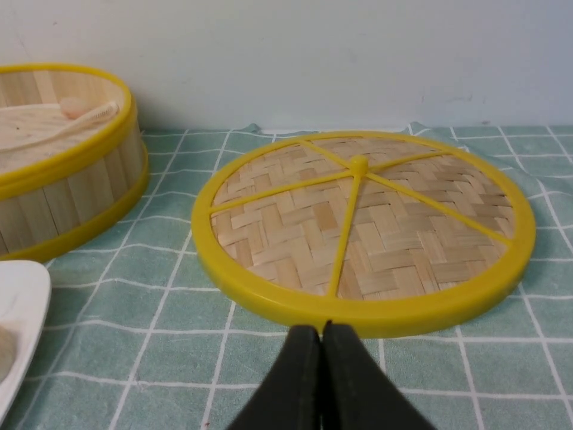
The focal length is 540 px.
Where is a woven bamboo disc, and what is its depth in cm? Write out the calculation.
Pixel: (364, 229)
Edge pixels: (193, 227), (533, 241)
Size in the image = sqrt((533 - 193)^2 + (241 - 227)^2) = 340 px
Real size ≈ 24.1 cm
Depth = focal length * real size / size in the image = 540 * 24.1 / 340 = 38.3 cm
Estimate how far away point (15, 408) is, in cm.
29.5
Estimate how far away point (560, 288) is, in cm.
35.6
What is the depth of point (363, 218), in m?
0.39
